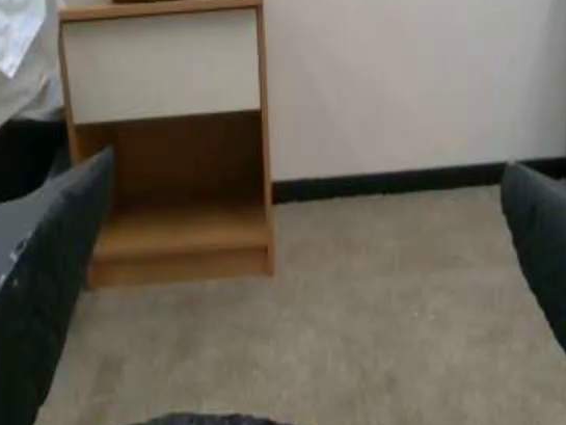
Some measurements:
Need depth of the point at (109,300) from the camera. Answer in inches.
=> ~40.3 inches
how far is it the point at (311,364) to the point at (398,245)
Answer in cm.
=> ~39.2 centimeters
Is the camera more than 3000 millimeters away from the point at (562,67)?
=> no
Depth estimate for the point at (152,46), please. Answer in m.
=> ~0.931 meters
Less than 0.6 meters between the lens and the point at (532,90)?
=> no
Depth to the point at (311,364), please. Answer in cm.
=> ~85.7 centimeters
